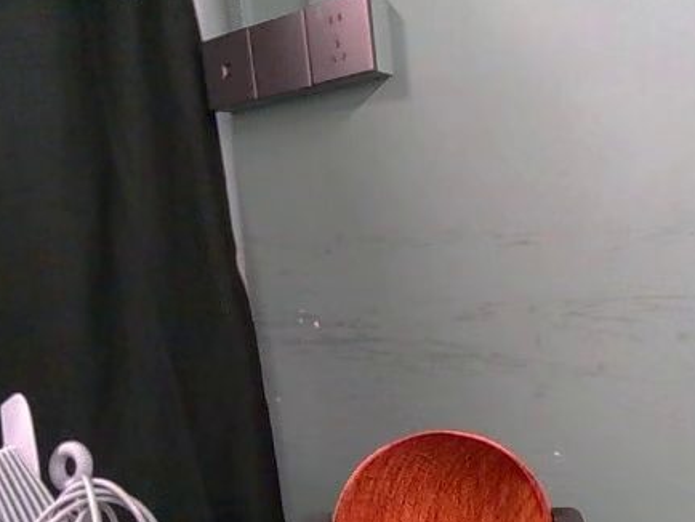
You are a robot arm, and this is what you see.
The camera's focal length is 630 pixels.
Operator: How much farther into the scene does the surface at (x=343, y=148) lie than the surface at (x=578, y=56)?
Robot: Close to 17.7 cm.
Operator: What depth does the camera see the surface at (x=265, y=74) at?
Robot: Depth: 78.3 cm.
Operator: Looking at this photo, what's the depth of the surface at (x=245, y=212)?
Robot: Its depth is about 89.7 cm.
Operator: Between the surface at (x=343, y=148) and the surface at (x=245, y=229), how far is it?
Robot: About 20.2 cm apart.
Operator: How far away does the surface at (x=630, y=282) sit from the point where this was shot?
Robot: Approximately 60.7 cm.
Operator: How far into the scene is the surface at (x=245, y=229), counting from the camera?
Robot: The surface at (x=245, y=229) sits about 90.2 cm away.
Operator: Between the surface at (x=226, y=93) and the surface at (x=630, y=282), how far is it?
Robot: I get 53.8 cm.
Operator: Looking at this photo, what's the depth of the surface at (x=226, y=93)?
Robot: Roughly 82.8 cm.
